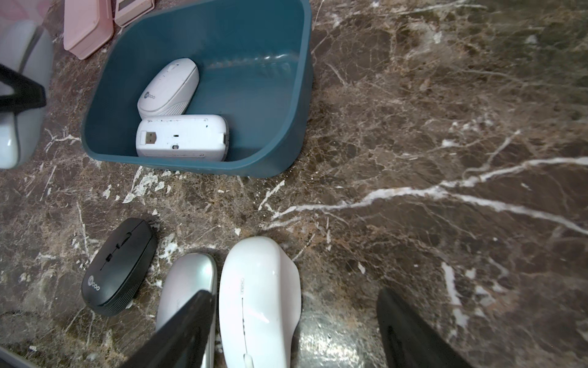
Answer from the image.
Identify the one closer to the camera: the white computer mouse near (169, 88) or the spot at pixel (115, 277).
spot at pixel (115, 277)
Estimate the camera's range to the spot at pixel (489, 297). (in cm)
14
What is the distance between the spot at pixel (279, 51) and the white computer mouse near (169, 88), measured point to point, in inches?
5
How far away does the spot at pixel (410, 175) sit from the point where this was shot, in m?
0.17
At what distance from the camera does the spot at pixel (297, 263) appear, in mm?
185
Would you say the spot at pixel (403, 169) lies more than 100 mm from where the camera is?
yep
